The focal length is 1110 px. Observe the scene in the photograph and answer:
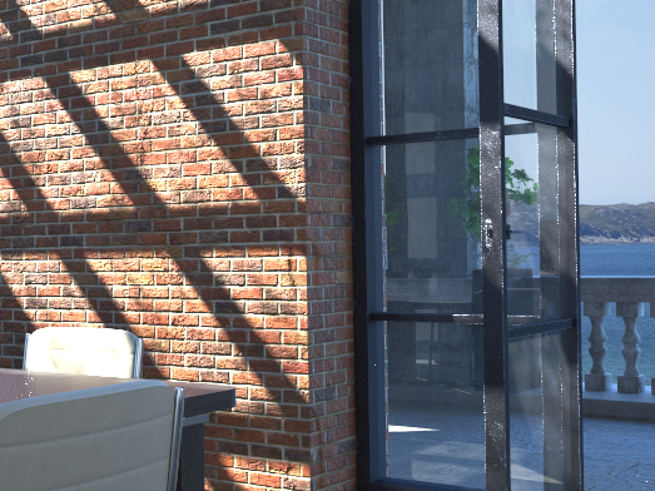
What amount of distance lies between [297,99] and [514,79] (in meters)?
1.08

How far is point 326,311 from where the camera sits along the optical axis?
5.10 metres

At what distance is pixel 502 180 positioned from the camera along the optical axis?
4.11 meters

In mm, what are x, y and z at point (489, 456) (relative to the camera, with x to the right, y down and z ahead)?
(586, 771, 4126)

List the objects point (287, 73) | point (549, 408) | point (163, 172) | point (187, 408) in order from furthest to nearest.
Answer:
1. point (163, 172)
2. point (287, 73)
3. point (549, 408)
4. point (187, 408)

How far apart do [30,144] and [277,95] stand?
1.63 m

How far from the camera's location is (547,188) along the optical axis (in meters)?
4.58

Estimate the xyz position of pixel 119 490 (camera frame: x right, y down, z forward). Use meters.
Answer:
(-0.41, 0.48, 2.15)

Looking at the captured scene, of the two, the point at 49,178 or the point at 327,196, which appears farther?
the point at 49,178

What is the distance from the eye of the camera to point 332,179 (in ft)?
17.0

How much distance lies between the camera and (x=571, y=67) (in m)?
4.74

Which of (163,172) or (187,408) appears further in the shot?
(163,172)

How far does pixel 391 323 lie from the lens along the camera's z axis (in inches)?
208

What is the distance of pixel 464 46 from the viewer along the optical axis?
5085 millimetres

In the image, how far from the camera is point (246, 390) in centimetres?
515

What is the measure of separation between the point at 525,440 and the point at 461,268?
1003 millimetres

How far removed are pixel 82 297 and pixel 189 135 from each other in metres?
1.08

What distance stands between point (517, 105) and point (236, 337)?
1.74 meters

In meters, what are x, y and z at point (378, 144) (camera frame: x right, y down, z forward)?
(0.24, -0.48, 5.31)

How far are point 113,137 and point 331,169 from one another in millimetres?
1200

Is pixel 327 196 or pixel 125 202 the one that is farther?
pixel 125 202

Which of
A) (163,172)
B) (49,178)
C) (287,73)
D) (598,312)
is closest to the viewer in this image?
(287,73)

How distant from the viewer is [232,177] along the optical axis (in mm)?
5186
